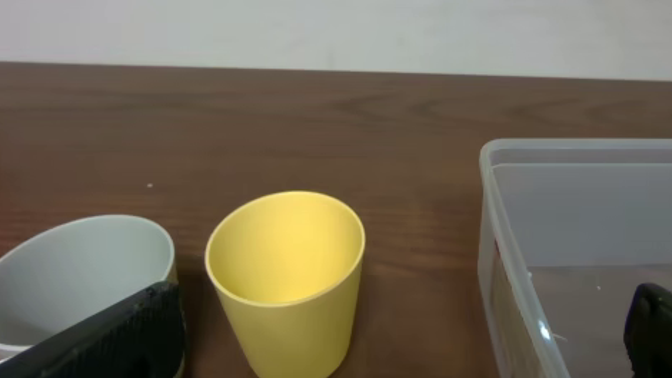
Input: State the distance between the gripper fingertips and the yellow cup @ (286, 244). Give it in millimeters.
Output: 175 millimeters.
Input: I need to center on the white cup @ (92, 259). Shift left or right?
Output: Left.
Input: Estimate the distance between the camera and the white cup @ (92, 259). Give it in millimeters.
Output: 237 millimeters.
